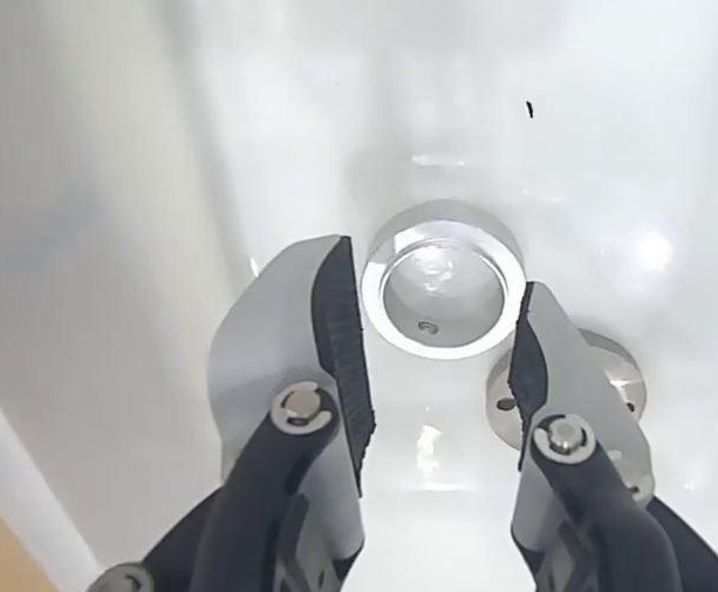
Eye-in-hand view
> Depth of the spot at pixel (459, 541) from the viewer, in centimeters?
approximately 25.4 cm
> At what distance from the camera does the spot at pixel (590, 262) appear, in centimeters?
approximately 16.7 cm
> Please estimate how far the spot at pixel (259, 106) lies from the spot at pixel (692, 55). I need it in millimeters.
approximately 115 mm
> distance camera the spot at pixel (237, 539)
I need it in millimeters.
approximately 73 mm
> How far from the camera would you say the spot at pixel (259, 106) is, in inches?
approximately 6.2 in
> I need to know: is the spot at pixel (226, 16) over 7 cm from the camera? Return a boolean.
true
